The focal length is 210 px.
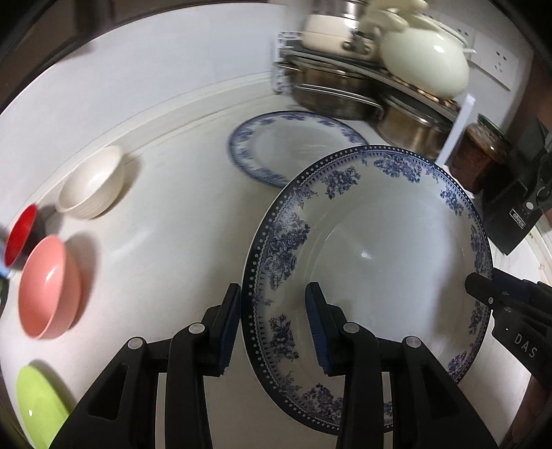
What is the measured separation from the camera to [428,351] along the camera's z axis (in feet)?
0.179

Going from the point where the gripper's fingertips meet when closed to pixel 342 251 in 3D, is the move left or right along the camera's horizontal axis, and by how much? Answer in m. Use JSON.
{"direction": "right", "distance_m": 0.045}

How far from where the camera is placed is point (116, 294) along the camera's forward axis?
0.176 meters

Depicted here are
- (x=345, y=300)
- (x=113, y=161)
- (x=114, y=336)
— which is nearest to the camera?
(x=345, y=300)

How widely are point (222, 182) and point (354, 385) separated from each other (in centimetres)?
25.6

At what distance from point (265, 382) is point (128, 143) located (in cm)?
41.4

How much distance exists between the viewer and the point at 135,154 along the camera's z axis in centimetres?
31.0

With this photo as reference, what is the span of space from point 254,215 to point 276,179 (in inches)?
2.10

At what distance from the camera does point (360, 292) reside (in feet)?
0.410

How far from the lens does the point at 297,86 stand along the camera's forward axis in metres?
0.302

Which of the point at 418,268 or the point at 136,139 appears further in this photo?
the point at 136,139

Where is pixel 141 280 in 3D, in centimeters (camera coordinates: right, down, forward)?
(-13.7, 4.8, 18.6)

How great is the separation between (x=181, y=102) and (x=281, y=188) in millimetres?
284

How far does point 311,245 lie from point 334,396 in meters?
0.095

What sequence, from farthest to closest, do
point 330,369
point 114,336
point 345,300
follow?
point 114,336 → point 345,300 → point 330,369

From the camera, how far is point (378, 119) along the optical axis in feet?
1.083

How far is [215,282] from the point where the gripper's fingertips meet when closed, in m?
0.080

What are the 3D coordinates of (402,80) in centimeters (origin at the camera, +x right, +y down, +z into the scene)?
(20.0, -23.8, 21.8)

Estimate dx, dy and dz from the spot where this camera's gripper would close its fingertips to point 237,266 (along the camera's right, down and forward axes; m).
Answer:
(-0.034, -0.004, 0.068)

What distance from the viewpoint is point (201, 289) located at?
18.5 centimetres

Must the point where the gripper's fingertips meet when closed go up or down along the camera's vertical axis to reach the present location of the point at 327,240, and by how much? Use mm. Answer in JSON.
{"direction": "up", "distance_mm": 31}

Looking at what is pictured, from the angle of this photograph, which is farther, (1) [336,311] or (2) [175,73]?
(2) [175,73]

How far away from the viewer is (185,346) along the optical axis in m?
0.064

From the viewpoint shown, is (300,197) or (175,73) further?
(175,73)

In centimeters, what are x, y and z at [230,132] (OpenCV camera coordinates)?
(-7.5, -17.6, 33.1)

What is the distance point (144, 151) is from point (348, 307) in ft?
1.298

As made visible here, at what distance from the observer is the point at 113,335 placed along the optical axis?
15.1cm
